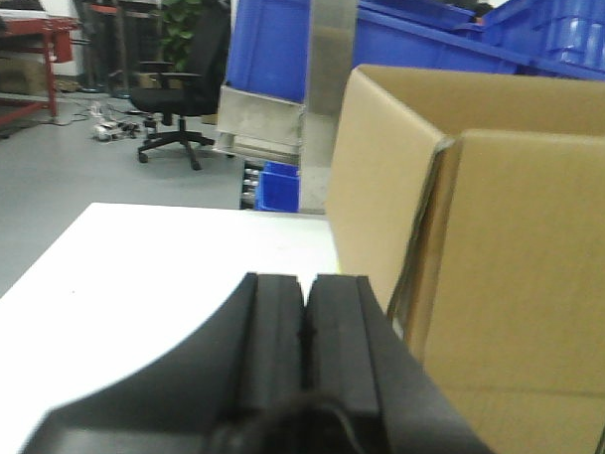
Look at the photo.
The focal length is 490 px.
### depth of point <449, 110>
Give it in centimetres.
About 46.9cm

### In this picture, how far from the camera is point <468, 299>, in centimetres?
About 24.1cm

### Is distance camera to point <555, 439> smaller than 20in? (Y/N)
Y

